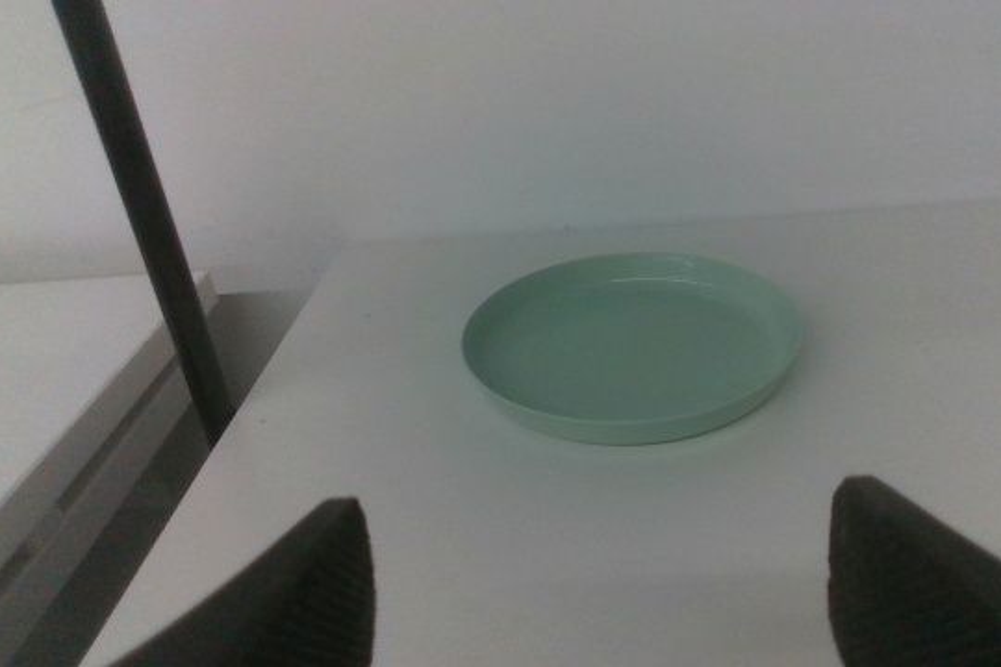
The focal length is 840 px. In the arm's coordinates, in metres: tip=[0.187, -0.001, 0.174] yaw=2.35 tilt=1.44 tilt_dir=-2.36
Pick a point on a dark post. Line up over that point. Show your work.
Dark post: at (143, 223)
Spot straight below the gripper: below the image
Gap right in the image ≈ -0.210 m
Gap up in the image ≈ 0.288 m
Image right, in the arm's axes = (cos(yaw), sin(yaw)) = (cos(2.35), sin(2.35)) = (-0.703, 0.711)
Image up, in the arm's axes = (-sin(yaw), cos(yaw)) = (-0.711, -0.703)
Move = gap right × image right + gap up × image up = -0.210 × (-0.703, 0.711) + 0.288 × (-0.711, -0.703) = (-0.057, -0.352) m
Target = tip + move = (0.187, -0.001) + (-0.057, -0.352) = (0.130, -0.353) m
Distance to move = √((-0.057)² + (-0.352)²) = 0.357 m
Already lined up (within 0.02 m)? 0.357 ≥ 0.02, so no
